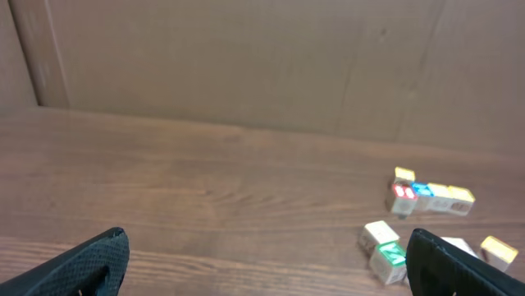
(1) If I drag the whitish block at x=378, y=234 straight toward the yellow block at x=493, y=245, which way does it move in the image, left or right?
Solution: Right
(2) Along the image's horizontal, which way should someone push the yellow block at x=493, y=245 to move it toward the whitish block at x=378, y=234, right or left?
Solution: Left
(3) If a loop walks image rows from top to bottom, which of the yellow block at x=493, y=245 or the cube at x=402, y=198 does it hit last?
Solution: The yellow block
(4) Is the statement 'the cube at x=402, y=198 is to the right of the gripper, as the camera sees it' false or true?
Solution: True
